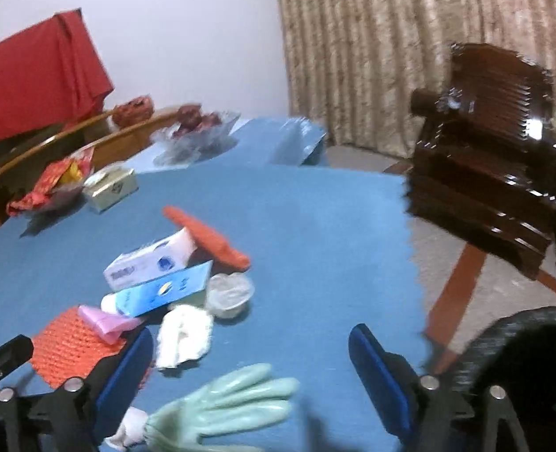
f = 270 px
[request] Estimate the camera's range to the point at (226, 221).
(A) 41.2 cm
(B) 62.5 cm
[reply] A
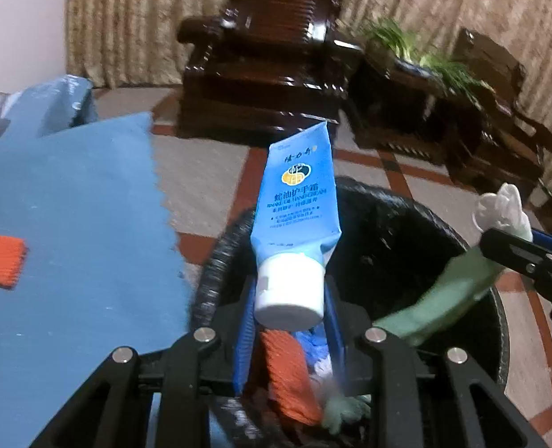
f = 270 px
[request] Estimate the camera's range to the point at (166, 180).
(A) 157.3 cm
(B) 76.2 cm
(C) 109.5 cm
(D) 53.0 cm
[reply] C
